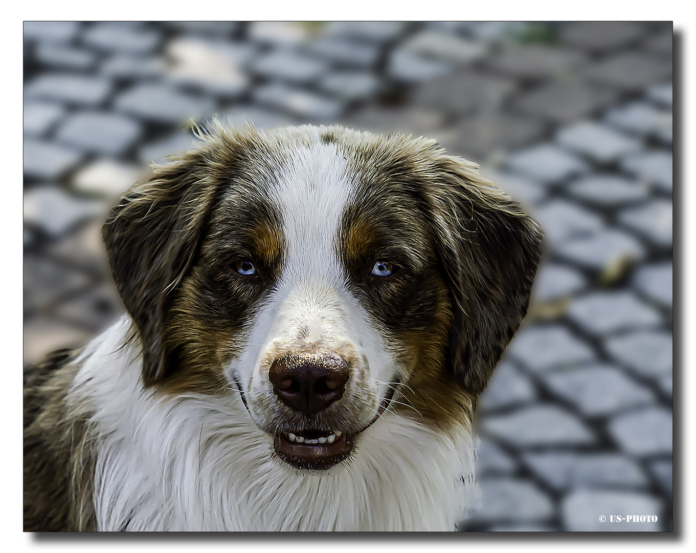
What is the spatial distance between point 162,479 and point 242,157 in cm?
108

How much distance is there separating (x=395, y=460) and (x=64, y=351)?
49.4 inches

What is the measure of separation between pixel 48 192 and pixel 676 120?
8.05 ft

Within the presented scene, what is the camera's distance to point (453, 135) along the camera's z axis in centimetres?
308

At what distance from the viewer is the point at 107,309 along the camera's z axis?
10.1 ft

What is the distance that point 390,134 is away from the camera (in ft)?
8.63

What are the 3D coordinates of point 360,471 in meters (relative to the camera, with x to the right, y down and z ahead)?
(0.04, 0.65, 2.64)

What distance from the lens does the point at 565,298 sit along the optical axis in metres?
3.32

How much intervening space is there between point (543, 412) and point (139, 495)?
1.63 metres

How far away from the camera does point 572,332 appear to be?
3293 millimetres

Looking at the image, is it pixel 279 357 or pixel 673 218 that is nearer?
pixel 279 357

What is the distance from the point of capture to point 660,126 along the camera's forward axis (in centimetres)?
307

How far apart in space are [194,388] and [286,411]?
0.48 m

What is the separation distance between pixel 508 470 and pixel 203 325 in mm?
1480

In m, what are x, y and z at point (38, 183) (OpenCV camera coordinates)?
(-1.20, -0.36, 3.05)

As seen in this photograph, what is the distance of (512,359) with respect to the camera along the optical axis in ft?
11.0

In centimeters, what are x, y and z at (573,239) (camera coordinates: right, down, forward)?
(94, -15, 329)

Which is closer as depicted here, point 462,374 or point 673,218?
point 462,374

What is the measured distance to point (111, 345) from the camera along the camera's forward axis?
8.66 ft

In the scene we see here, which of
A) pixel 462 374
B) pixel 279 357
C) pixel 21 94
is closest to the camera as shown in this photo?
pixel 279 357

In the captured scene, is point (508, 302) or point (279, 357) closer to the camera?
point (279, 357)

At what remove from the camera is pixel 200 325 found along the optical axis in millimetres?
2447

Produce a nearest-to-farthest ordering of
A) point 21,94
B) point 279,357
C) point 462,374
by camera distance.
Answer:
point 279,357, point 462,374, point 21,94
